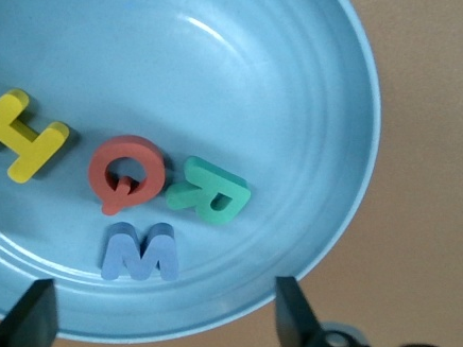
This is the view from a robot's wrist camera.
Work out how far the gripper fingertips are from the blue plate at (152,11). Report lengths in inches. Digits only. 4.2
